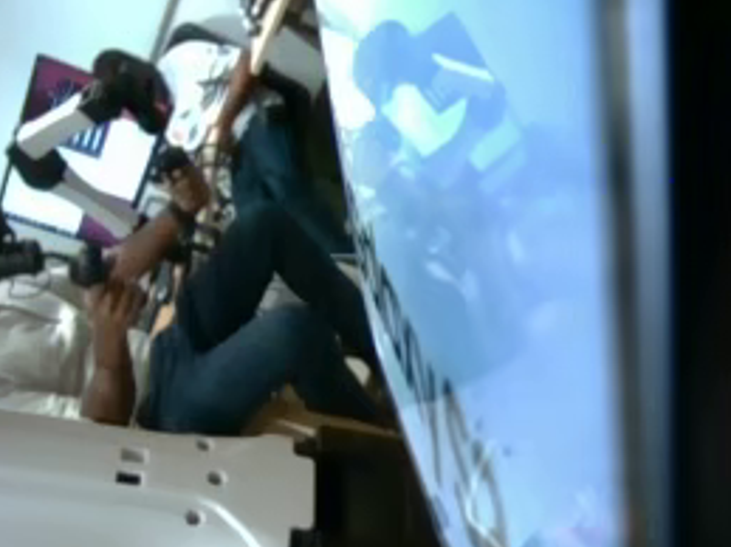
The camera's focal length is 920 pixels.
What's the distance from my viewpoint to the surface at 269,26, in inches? Somewhere near 140.8 inches.
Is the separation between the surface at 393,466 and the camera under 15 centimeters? No
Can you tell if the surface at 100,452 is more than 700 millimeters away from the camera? No
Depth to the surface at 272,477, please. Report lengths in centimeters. Somewhere near 36.1 centimeters.
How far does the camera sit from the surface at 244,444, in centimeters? Maybe 37.4 centimeters.
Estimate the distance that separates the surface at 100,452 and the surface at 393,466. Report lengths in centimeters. Estimated: 10.8 centimeters.
